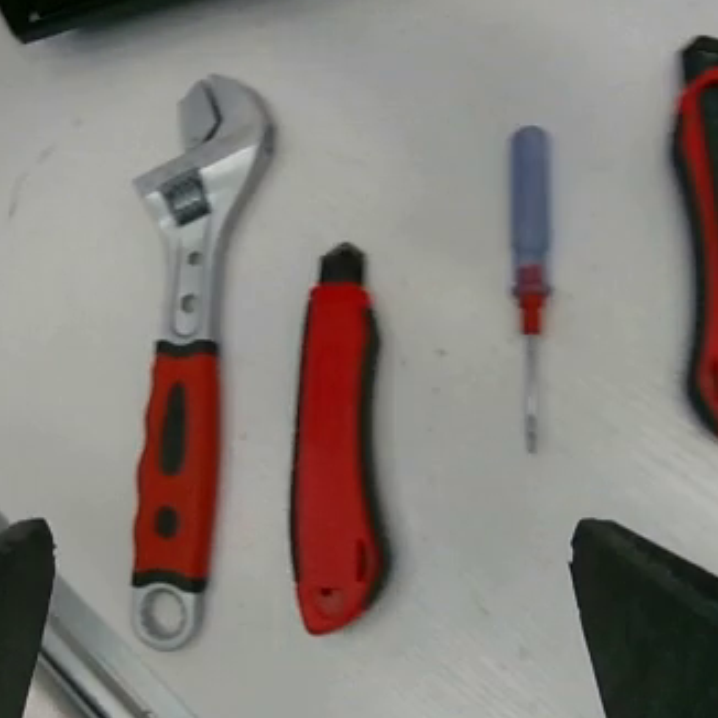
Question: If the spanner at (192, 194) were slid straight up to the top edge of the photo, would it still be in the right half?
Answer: No

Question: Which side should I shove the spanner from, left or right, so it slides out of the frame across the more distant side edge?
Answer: Left

